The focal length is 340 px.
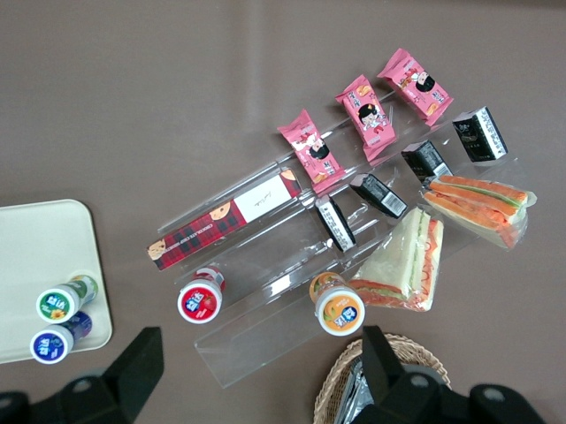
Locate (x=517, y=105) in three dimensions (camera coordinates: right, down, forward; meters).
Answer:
(0.422, -0.196, 0.617)

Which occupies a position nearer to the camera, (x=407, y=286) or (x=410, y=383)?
(x=410, y=383)

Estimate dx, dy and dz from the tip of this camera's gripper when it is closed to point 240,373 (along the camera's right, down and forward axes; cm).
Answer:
(-5.6, 17.3, 32.2)

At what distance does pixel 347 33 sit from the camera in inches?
22.89

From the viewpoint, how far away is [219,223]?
1.598ft

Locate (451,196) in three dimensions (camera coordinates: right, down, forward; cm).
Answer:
(21.2, -2.1, 43.7)

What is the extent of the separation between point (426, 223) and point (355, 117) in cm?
19.7

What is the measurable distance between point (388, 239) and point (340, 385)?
302 millimetres

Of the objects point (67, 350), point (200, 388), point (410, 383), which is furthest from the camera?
point (200, 388)

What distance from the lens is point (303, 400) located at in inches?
25.32

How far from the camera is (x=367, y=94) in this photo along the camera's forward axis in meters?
0.53

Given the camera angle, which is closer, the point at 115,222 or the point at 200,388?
the point at 115,222

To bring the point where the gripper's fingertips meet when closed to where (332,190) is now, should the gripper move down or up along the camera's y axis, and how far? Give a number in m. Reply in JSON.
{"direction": "up", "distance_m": 0.090}

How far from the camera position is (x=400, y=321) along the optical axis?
64.2 cm

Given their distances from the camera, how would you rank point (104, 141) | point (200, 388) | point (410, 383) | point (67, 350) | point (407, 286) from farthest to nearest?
point (200, 388) → point (104, 141) → point (67, 350) → point (407, 286) → point (410, 383)

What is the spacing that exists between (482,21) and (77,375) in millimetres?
959

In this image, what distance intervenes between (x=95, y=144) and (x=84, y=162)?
0.04m

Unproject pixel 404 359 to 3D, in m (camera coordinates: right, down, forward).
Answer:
(0.210, 0.262, 0.604)

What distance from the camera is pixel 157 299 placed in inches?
23.74

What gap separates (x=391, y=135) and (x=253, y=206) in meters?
0.25

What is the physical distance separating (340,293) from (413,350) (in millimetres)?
312

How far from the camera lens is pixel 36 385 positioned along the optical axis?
1.971ft

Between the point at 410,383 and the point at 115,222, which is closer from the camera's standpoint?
the point at 410,383

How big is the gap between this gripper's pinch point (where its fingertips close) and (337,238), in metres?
0.33

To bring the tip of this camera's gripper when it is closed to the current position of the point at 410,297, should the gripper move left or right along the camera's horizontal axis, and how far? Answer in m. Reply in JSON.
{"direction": "right", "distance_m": 0.146}

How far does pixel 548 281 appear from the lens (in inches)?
25.86

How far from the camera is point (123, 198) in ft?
1.91
